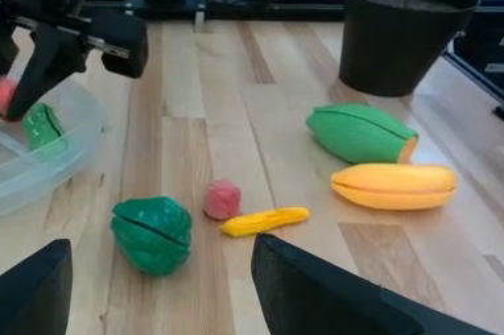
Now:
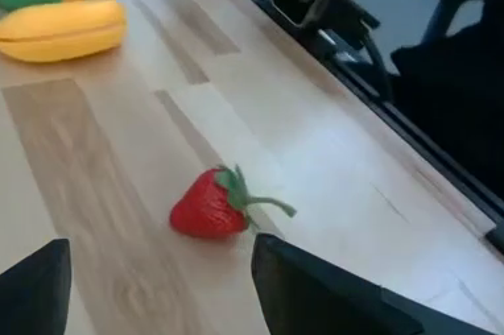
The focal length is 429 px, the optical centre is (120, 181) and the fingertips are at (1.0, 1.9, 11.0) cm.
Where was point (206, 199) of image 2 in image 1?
out of view
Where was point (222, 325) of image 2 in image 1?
out of view
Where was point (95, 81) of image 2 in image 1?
[421, 232]
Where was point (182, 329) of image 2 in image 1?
out of view
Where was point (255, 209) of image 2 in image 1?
out of view
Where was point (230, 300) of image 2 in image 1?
out of view
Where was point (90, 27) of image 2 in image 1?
[422, 188]
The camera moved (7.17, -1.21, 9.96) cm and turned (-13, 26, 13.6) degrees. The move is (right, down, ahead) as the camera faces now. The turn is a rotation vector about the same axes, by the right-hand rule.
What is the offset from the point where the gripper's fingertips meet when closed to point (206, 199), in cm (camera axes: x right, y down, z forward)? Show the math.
In image 1: out of view, so can't triangulate
Depth ≈ 19.0 cm
Right of the camera = (x - centre x) × depth / focal length = (206 - 120) × 19.0 / 429 = 3.8 cm
Down from the camera = (y - centre y) × depth / focal length = (199 - 181) × 19.0 / 429 = 0.8 cm
From the fingertips = (right, down, depth) - fingertips = (3.8, 0.8, 19.0) - (1.0, 1.9, 11.0) = (2.8, -1.1, 8.0) cm
Between the fingers? no
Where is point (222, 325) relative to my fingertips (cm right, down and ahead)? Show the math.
In image 1: out of view, so can't triangulate
Depth ≈ 17.9 cm
Right of the camera = (x - centre x) × depth / focal length = (222 - 120) × 17.9 / 429 = 4.3 cm
Down from the camera = (y - centre y) × depth / focal length = (325 - 181) × 17.9 / 429 = 6.0 cm
From the fingertips = (right, down, depth) - fingertips = (4.3, 6.0, 17.9) - (1.0, 1.9, 11.0) = (3.3, 4.1, 6.9) cm
Between the fingers? no
